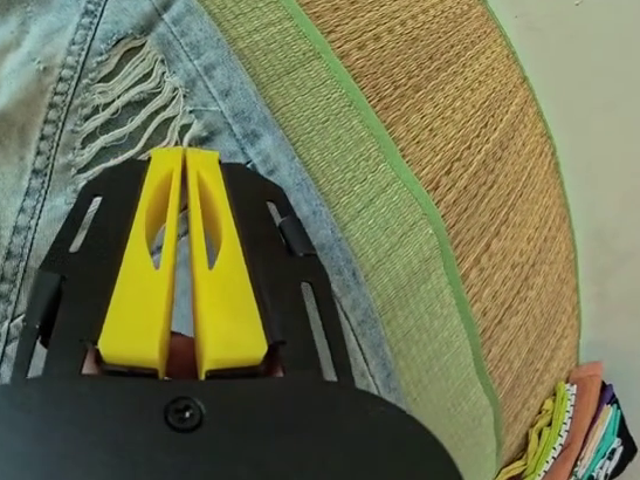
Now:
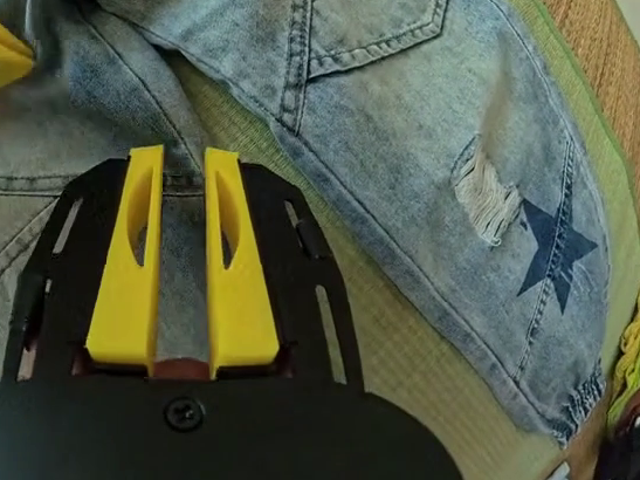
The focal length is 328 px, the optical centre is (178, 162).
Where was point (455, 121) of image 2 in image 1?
hidden
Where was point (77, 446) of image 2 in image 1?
on the gripper
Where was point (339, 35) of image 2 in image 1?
hidden
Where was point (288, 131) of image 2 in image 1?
out of view
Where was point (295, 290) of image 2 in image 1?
on the gripper
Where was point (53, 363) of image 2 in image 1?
on the gripper
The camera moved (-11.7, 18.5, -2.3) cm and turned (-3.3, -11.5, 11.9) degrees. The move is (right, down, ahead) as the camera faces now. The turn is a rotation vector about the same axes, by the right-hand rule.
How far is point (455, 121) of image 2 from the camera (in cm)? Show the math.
Same point in image 1: hidden, so can't triangulate
Estimated depth ≈ 18.0 cm
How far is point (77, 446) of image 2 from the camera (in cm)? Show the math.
Same point in image 1: it moves with the camera, so can't triangulate
Estimated depth ≈ 3.9 cm
